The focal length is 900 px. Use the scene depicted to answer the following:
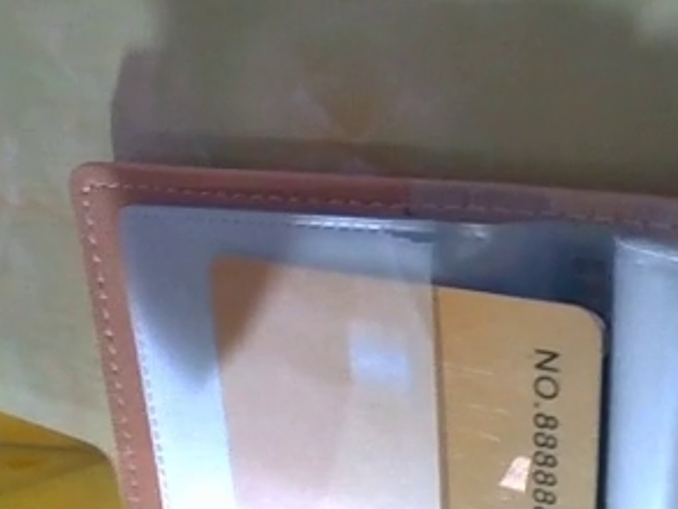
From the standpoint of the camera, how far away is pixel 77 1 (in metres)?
0.135

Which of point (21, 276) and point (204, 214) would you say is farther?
point (21, 276)

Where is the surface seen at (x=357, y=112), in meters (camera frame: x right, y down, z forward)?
(0.002, -0.017, 0.110)

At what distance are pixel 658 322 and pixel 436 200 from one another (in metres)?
0.030

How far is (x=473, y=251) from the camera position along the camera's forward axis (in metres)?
0.100

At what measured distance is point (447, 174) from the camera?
4.13 inches

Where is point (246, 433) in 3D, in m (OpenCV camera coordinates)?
(-0.013, 0.026, 0.129)

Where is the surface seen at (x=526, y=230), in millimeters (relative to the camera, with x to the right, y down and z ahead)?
(20, -2, 96)

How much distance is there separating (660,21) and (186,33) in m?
0.063

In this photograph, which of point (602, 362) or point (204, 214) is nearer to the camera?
point (602, 362)

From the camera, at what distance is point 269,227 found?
117mm

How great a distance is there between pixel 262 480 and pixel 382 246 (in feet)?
0.144

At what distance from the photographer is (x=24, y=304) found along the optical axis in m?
0.163

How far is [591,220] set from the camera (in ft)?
0.306

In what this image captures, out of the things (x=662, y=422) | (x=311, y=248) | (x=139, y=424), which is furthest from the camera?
(x=139, y=424)

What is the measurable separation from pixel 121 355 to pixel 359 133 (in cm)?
6.1

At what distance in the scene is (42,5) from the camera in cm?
14.0

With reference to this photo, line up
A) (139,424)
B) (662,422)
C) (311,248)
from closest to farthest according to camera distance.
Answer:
(662,422) < (311,248) < (139,424)

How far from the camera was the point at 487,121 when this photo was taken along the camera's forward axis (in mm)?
100

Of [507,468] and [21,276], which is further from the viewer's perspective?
[21,276]

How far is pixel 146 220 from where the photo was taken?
13.3 cm
